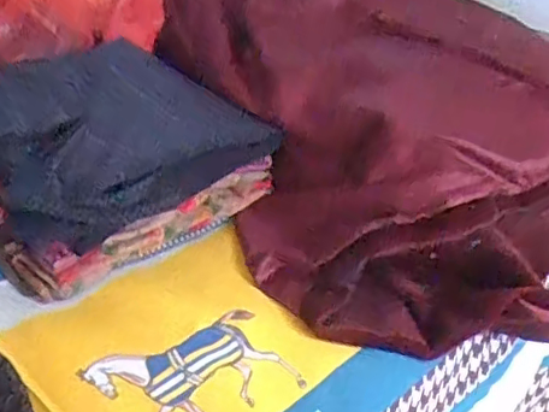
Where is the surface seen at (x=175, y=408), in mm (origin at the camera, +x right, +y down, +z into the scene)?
(-85, 174, 584)

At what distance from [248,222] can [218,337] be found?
0.171 metres

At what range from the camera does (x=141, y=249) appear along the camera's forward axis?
732 mm

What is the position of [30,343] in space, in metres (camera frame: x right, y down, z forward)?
(-0.223, 0.126, 0.629)

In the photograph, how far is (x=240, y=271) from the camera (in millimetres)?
729

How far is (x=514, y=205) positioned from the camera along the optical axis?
72.0 cm

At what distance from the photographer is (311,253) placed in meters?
0.720

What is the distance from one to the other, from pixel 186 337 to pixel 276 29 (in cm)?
40.5

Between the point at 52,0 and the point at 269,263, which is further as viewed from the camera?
the point at 52,0

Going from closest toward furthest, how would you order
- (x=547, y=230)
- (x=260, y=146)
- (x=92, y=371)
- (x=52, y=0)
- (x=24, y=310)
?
(x=92, y=371) → (x=24, y=310) → (x=547, y=230) → (x=260, y=146) → (x=52, y=0)

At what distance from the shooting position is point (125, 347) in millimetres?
646

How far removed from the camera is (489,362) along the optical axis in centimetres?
74.6

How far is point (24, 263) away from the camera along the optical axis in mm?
710

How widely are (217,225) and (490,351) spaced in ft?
1.085

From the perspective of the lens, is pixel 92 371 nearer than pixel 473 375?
Yes

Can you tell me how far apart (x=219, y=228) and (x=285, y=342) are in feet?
0.572

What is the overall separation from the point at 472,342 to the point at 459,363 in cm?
3.0

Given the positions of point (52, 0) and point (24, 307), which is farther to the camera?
point (52, 0)

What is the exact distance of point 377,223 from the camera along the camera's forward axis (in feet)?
2.197

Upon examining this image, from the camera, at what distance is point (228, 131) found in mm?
812

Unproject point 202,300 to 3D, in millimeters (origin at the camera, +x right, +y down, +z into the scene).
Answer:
(-72, 96, 696)

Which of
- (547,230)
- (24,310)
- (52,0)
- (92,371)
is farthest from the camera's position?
(52,0)

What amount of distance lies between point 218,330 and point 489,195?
0.305 meters
